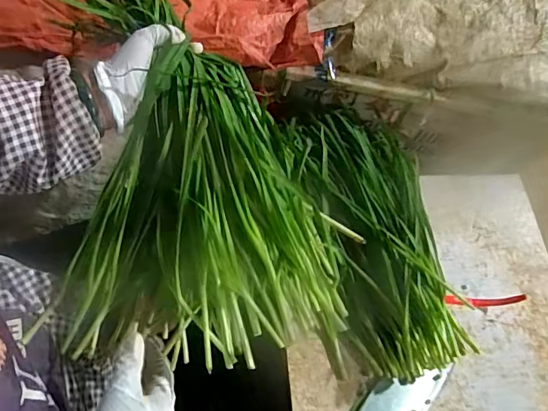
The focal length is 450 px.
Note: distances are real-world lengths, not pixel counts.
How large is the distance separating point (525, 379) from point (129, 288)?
547 millimetres

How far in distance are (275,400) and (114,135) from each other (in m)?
0.478

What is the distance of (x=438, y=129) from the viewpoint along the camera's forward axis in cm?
87.6

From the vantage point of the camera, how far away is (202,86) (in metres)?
0.451

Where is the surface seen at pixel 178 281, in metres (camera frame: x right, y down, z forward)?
(-0.092, 0.072, 0.417)

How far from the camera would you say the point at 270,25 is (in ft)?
2.308

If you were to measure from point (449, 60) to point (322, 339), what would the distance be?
473mm

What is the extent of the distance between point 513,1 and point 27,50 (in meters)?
0.766

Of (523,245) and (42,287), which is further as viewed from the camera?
(523,245)

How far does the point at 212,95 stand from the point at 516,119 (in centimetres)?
59.3

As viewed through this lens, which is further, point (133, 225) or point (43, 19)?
point (43, 19)

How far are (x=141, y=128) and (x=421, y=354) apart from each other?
442 millimetres

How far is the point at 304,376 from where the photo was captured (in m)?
0.624

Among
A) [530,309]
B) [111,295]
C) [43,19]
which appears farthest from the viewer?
[530,309]

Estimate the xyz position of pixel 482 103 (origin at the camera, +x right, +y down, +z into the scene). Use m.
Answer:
(0.335, -0.170, 0.804)

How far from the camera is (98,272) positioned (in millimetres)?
448

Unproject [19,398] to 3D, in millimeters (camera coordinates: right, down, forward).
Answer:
(-207, 157, 339)

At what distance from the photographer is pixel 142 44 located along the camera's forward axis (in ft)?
1.505

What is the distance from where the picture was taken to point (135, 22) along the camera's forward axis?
0.477 metres

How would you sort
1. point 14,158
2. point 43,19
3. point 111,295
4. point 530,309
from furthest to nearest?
point 530,309 → point 43,19 → point 111,295 → point 14,158

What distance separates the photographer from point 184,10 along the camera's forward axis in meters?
0.549

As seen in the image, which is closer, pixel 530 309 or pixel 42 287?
pixel 42 287

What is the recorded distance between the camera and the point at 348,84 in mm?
782
